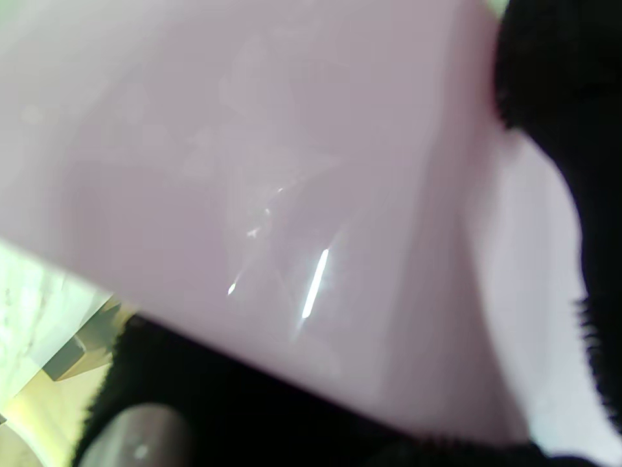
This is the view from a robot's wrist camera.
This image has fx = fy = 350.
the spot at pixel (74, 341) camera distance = 24.1 inches
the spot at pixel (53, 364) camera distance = 24.5 inches
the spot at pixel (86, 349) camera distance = 23.9 inches
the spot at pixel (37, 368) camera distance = 24.0 inches
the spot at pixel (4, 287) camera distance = 11.7 inches
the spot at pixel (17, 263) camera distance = 11.1 inches
